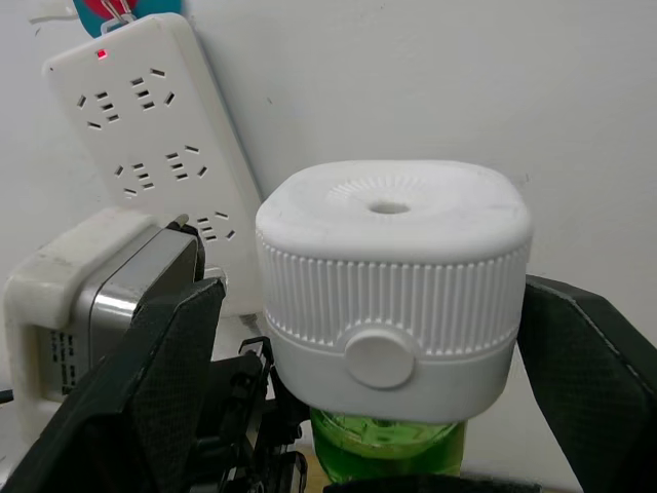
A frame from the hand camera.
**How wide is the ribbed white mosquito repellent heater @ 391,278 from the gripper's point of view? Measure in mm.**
52

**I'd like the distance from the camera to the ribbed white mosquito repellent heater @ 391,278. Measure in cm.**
6.8

